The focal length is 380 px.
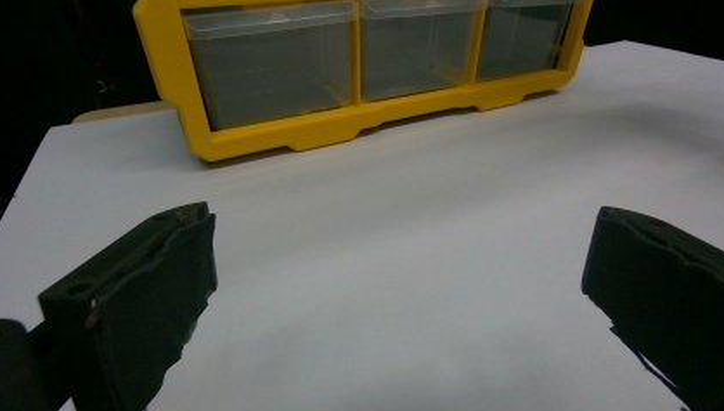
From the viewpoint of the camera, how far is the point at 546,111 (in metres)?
0.372

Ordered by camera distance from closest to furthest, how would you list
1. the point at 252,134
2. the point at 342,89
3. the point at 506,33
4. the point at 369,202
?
the point at 369,202
the point at 252,134
the point at 342,89
the point at 506,33

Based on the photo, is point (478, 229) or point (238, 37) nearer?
point (478, 229)

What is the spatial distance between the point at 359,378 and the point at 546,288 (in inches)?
4.13

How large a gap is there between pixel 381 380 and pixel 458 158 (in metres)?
0.193

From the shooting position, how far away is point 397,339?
166 millimetres

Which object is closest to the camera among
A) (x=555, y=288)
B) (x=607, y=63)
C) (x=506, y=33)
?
(x=555, y=288)

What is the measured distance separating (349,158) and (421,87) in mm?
108

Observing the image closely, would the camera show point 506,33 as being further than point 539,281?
Yes

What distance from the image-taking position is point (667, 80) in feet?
1.475

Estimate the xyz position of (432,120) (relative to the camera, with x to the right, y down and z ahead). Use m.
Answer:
(0.066, -0.080, 0.356)

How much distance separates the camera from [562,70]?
0.398 m

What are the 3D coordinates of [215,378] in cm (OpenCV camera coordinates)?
(-5.9, 7.0, 15.1)

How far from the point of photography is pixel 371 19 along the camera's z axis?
0.285 meters

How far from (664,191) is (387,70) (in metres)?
0.224

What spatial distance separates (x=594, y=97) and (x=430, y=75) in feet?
0.656

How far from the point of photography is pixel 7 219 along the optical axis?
236 mm

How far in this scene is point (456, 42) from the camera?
1.091 ft

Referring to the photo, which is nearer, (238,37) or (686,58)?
(238,37)

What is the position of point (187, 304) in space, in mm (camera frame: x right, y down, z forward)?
(-36, 21, 79)

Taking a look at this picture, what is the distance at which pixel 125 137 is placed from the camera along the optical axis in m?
0.331

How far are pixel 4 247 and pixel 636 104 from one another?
536 millimetres

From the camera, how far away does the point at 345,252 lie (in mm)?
211
